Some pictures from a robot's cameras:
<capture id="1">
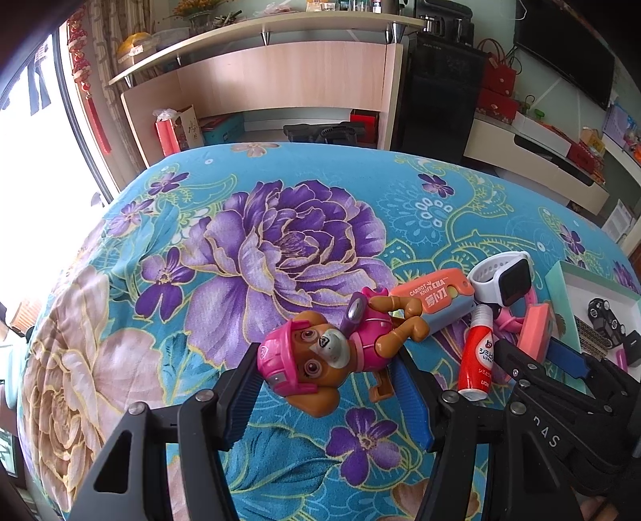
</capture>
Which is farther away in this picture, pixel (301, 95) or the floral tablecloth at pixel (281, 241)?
pixel (301, 95)
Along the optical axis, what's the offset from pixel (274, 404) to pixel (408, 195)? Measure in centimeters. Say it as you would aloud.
eleven centimetres
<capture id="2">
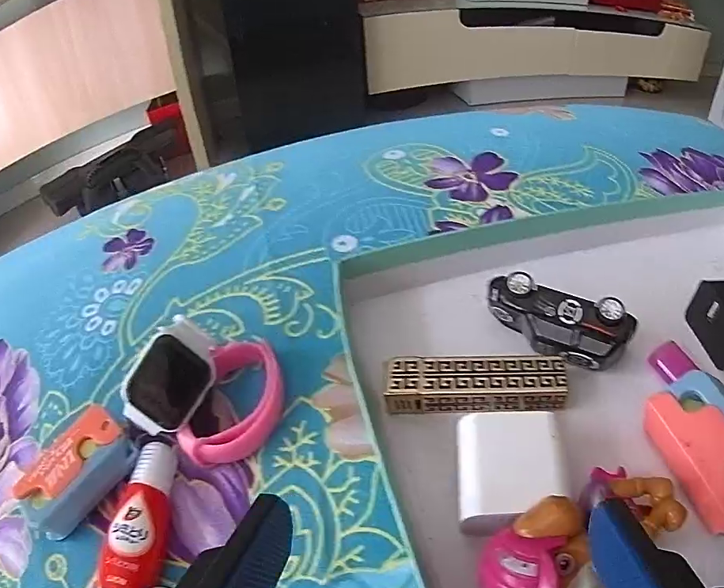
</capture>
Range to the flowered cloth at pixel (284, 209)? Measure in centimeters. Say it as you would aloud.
thirty-two centimetres
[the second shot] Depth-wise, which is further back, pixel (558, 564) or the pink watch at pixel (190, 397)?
the pink watch at pixel (190, 397)
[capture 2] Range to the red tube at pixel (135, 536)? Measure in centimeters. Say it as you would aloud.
seventeen centimetres
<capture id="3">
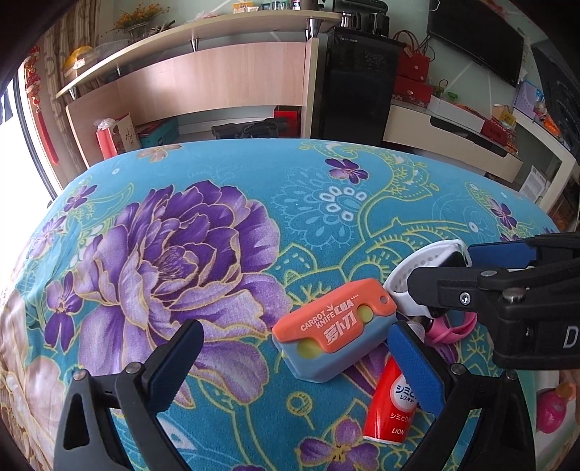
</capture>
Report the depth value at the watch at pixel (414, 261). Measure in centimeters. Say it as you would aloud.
thirteen centimetres
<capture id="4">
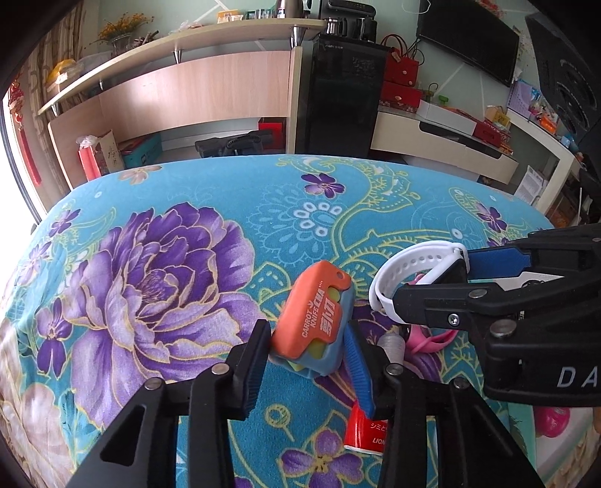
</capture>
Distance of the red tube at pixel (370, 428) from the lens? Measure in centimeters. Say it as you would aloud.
nine centimetres
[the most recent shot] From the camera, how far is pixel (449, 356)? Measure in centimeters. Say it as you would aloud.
thirteen centimetres
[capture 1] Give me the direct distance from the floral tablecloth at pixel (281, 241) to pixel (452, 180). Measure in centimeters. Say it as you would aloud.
twenty-three centimetres
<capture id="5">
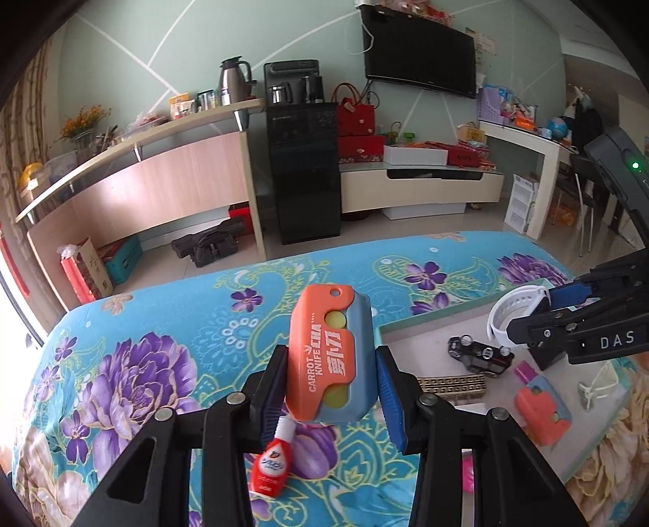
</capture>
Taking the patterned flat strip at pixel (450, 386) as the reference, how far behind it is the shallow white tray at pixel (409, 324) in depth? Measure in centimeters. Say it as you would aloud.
six centimetres
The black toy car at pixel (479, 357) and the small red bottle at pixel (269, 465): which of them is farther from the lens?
the black toy car
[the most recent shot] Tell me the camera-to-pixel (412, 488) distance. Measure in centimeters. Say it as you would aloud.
fourteen centimetres
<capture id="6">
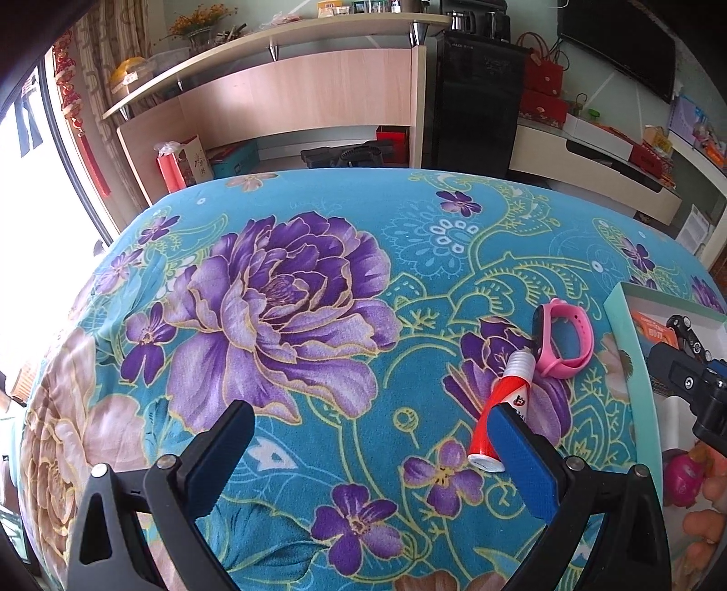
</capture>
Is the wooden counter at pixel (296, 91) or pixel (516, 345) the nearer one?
pixel (516, 345)
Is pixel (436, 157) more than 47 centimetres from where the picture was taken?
yes
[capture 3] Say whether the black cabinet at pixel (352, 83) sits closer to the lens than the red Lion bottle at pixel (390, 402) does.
no
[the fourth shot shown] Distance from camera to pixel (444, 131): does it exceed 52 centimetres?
yes
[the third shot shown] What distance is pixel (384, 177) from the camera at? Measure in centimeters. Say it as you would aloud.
twenty-two centimetres
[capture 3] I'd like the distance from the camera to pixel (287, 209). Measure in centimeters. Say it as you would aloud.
eighteen centimetres
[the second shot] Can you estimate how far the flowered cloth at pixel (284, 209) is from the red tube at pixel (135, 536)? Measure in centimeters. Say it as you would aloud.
twenty-two centimetres
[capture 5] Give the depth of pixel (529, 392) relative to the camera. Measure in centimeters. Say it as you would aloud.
sixteen centimetres
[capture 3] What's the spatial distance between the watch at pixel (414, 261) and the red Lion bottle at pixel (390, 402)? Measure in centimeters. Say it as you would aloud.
nine centimetres
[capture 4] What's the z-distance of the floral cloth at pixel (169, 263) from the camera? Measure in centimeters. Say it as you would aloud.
sixteen centimetres
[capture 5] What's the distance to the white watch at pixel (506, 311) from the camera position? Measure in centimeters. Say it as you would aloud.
sixteen centimetres
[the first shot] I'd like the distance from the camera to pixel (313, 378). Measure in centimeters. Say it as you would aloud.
nine centimetres
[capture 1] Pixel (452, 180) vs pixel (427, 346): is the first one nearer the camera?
no
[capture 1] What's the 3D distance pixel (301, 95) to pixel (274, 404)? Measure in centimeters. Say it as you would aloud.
one hundred thirty-eight centimetres
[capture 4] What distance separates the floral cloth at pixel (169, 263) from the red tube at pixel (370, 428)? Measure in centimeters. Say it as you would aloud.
eighteen centimetres
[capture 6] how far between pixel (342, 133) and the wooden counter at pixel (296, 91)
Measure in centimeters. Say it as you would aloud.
thirty-eight centimetres
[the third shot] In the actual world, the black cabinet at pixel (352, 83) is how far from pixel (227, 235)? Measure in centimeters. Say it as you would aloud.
one hundred six centimetres
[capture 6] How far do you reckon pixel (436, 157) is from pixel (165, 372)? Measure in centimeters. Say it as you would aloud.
one hundred twenty-one centimetres
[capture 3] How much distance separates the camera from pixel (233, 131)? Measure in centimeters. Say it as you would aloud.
ninety-five centimetres
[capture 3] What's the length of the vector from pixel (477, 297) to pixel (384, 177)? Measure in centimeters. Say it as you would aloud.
eighteen centimetres
